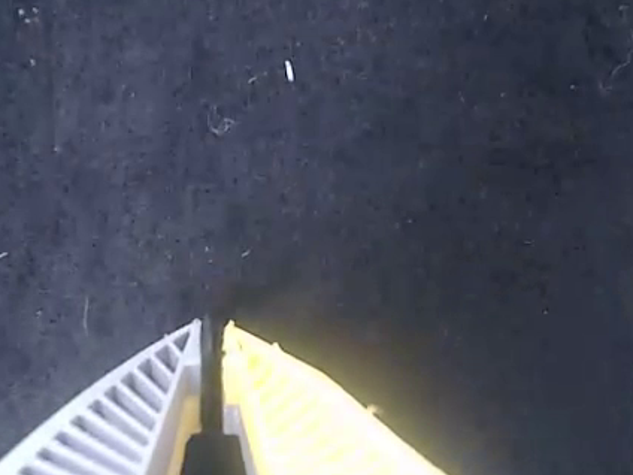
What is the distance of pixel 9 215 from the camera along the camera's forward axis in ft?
0.416

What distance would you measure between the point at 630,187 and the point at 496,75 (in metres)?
0.037

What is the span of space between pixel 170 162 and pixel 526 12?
8.0cm

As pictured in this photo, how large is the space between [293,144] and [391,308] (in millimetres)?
39

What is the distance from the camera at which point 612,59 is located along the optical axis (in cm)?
14.7

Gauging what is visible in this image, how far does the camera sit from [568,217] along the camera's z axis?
0.144 metres

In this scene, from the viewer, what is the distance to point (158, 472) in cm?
9.3

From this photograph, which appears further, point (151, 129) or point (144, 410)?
point (151, 129)

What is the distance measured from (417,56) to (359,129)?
2.0 centimetres

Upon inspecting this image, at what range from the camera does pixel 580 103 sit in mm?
146

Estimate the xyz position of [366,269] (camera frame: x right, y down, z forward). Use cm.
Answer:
(1.0, 0.6, 13.8)

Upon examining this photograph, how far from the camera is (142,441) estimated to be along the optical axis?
0.094 m

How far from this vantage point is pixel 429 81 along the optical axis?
14.1 centimetres

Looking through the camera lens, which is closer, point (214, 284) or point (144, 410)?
point (144, 410)

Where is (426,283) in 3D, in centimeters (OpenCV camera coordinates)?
(2.2, 0.9, 13.9)

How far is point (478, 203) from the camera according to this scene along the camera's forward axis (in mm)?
142

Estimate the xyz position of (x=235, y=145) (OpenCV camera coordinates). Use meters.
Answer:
(-0.016, -0.018, 0.135)

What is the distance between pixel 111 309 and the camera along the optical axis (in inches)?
5.10

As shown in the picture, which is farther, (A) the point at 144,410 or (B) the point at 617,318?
(B) the point at 617,318

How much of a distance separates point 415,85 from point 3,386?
0.329 ft

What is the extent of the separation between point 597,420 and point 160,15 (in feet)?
0.394
